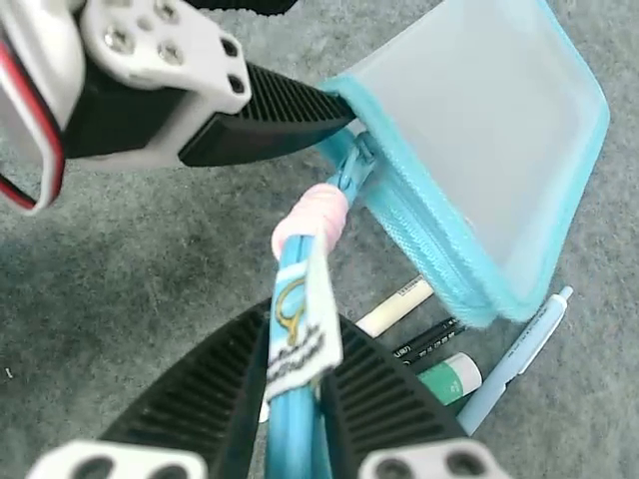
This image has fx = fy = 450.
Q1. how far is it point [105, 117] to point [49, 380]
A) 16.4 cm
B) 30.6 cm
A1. A)

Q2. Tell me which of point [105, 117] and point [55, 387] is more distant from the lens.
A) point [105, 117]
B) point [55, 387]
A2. B)

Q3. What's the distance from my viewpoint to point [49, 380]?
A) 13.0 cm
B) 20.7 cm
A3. B)

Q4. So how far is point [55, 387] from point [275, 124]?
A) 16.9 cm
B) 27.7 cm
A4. A)

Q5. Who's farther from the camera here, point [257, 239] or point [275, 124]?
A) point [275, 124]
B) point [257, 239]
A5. B)

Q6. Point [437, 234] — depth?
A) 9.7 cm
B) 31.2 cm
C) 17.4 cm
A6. C)

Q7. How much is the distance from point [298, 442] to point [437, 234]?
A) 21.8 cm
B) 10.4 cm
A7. B)

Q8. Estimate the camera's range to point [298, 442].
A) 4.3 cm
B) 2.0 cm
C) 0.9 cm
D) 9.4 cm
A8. D)

